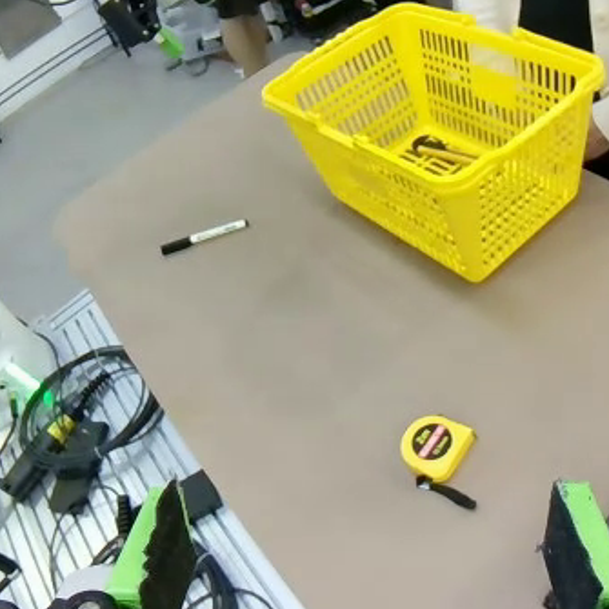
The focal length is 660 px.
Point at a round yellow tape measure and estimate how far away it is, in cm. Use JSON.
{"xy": [435, 444], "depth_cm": 60.5}
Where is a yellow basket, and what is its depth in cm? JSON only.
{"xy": [439, 122], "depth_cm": 92.8}
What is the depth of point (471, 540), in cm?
55.4
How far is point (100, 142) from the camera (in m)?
3.236
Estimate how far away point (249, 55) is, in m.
2.616
